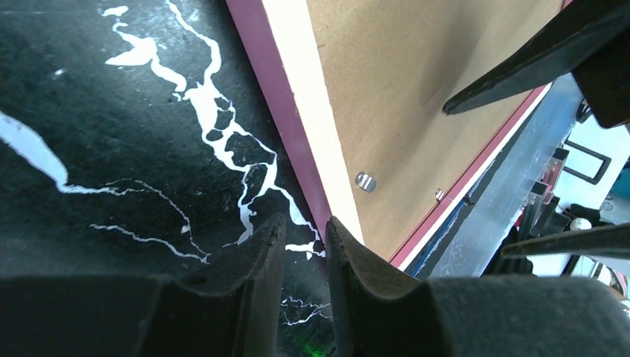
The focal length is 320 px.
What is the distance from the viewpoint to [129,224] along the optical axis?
10.7 cm

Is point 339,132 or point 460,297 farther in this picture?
point 339,132

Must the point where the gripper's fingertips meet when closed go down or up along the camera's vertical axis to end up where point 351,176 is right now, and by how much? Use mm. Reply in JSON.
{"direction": "up", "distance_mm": 20}

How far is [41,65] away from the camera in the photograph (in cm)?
7.6

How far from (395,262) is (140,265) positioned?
7.58 inches

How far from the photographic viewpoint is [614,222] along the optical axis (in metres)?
1.986

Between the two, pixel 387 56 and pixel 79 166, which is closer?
pixel 79 166

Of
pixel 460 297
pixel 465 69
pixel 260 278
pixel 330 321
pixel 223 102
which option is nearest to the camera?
pixel 460 297

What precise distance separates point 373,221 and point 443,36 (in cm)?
11.5

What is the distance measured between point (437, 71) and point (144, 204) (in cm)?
16.9

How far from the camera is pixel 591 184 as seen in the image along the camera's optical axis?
1851mm

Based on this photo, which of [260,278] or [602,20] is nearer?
[260,278]

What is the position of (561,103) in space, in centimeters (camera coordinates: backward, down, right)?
(-56.0, -13.9, 44.5)

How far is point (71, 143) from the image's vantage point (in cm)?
8.6

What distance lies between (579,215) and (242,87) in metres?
2.420

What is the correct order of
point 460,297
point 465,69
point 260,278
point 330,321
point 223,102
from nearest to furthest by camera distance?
point 460,297, point 260,278, point 223,102, point 465,69, point 330,321

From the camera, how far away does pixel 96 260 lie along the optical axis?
104 millimetres

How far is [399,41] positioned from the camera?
0.491 feet

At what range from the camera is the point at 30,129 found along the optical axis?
79 mm

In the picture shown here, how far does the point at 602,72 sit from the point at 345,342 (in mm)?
195

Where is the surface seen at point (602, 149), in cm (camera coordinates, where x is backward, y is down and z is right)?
(-185.3, -19.0, 171.4)

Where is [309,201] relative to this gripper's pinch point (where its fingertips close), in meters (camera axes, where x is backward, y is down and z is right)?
(-0.013, -0.008, 0.003)

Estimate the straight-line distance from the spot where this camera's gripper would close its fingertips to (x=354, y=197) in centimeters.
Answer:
4.3

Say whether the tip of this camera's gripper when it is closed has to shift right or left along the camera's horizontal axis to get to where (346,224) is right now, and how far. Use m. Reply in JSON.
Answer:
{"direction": "right", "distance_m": 0.022}

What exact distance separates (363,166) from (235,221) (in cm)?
7.4

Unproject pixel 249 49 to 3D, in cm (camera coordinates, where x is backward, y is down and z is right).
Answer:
(-10.7, -4.4, -2.0)

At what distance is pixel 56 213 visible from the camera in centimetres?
9.0
